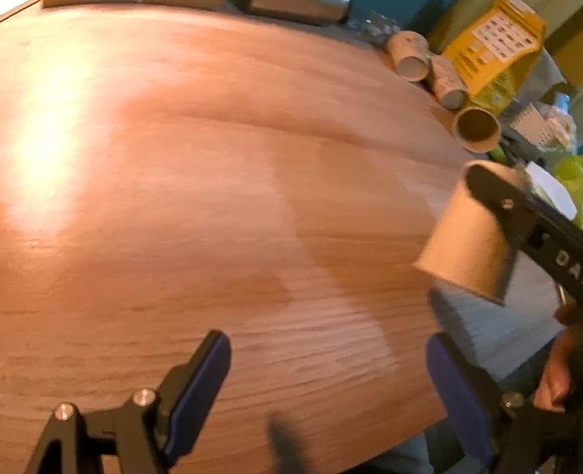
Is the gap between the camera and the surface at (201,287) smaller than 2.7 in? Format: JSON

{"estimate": false}

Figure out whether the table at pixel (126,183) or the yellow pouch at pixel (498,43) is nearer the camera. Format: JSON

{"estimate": "table"}

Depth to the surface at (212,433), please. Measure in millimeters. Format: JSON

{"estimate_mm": 119}

